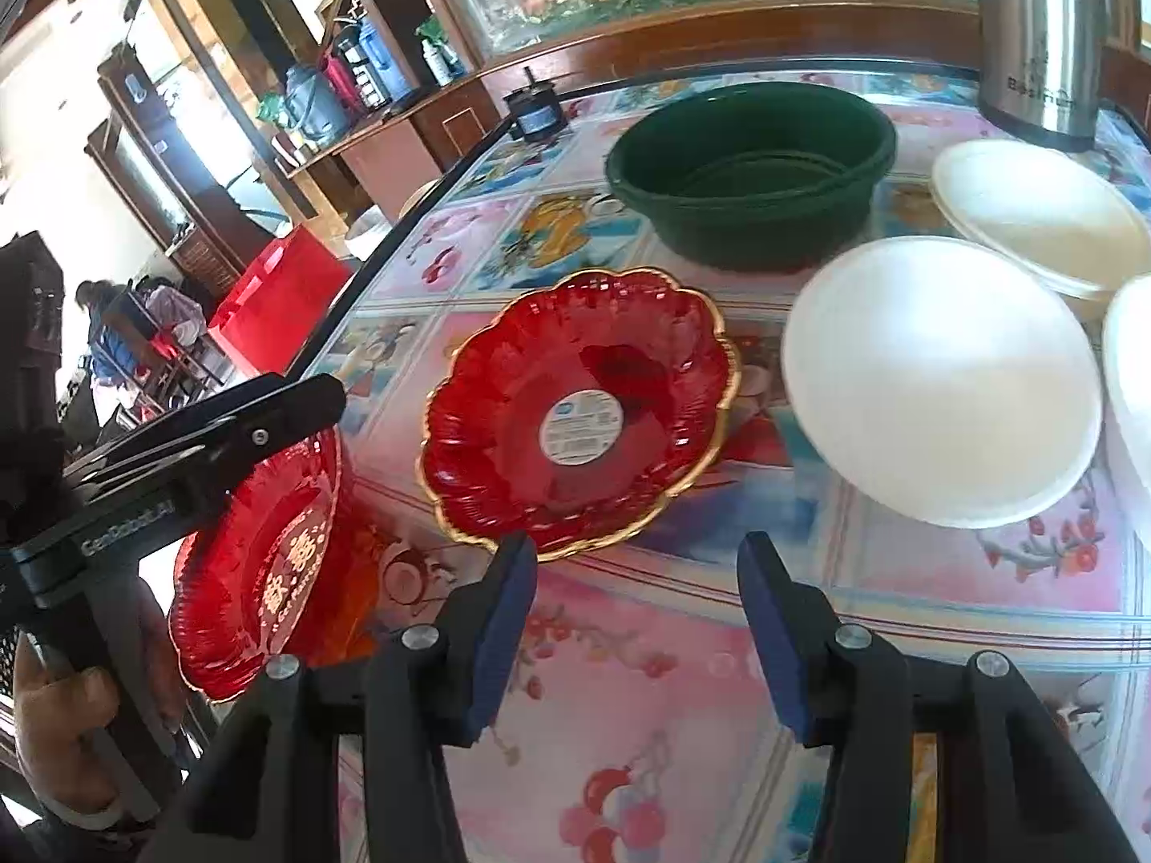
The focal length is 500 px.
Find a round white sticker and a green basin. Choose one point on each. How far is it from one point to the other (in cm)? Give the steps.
Round white sticker: at (581, 426), depth ≈ 24.5 cm
Green basin: at (759, 173), depth ≈ 32.4 cm
Difference in the image plane ≈ 21.7 cm
Depth difference = 32.4 - 24.5 = 7.9 cm
Total distance = √(difference in the image plane² + depth difference²) = √(21.7² + 7.9²) = 23.1 cm
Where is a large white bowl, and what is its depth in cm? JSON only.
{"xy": [942, 380], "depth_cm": 19.2}
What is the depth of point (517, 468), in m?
0.242
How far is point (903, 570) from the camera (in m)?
0.161
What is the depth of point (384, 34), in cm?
104.8
